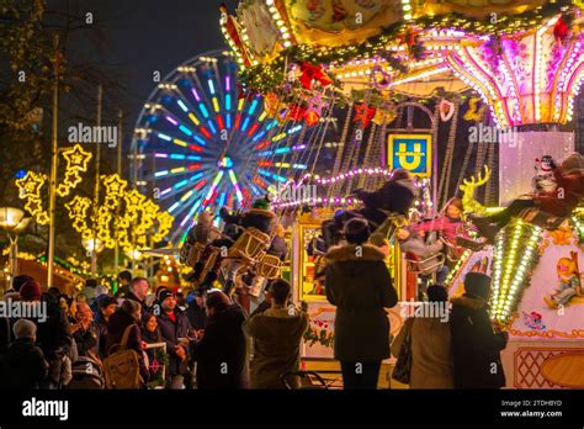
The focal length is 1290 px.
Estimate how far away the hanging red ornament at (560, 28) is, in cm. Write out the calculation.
Edge pixels: (564, 17), (557, 40)
Real span ≈ 29.2 cm
Apparent span = √((564 - 557)² + (40 - 17)²) = 24 px
Distance from the camera = focal length × real span / apparent span = 1290 × 29.2 / 24 = 1569.5 cm
